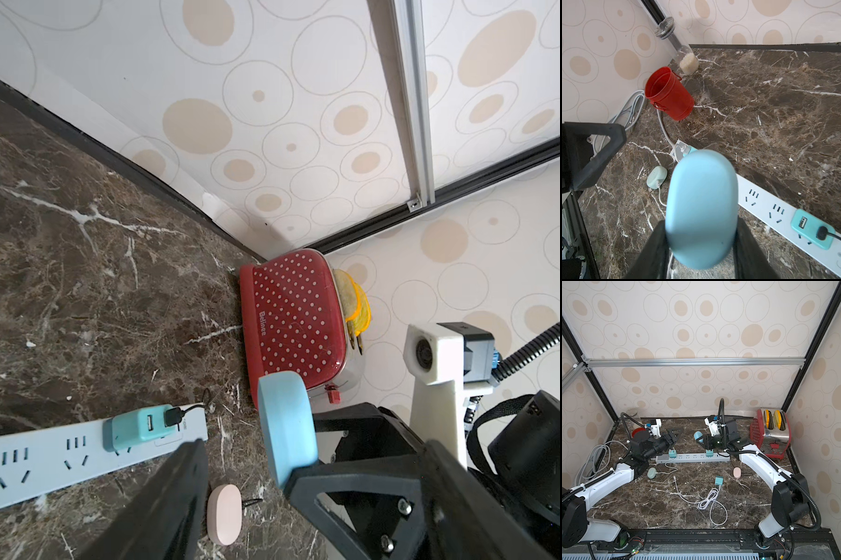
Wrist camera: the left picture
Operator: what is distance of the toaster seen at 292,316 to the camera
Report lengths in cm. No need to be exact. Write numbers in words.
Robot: fifty-six centimetres
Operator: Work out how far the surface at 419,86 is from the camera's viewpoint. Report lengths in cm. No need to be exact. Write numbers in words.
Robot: forty-four centimetres
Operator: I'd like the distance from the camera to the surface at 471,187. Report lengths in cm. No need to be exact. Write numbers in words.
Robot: seventy-one centimetres
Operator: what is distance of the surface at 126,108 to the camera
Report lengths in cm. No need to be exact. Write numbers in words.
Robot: forty-seven centimetres
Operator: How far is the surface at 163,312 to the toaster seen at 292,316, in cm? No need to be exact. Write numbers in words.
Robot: twenty-one centimetres
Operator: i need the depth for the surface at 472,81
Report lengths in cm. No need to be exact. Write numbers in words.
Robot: forty-eight centimetres
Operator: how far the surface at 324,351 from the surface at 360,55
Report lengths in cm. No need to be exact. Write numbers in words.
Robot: forty-one centimetres
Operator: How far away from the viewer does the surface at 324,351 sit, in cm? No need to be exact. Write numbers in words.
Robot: fifty-one centimetres
